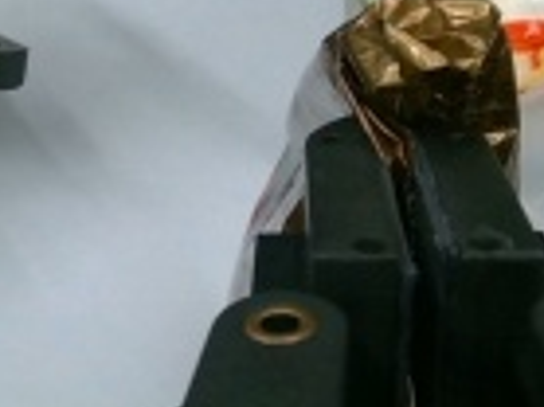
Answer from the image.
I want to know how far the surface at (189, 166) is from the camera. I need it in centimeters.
37.7
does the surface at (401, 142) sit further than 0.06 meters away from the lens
yes
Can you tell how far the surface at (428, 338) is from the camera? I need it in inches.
3.2
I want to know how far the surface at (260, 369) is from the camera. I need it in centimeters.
6.6
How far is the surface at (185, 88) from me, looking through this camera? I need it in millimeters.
420
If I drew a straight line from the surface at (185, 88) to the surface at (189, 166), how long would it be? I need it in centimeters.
5.9
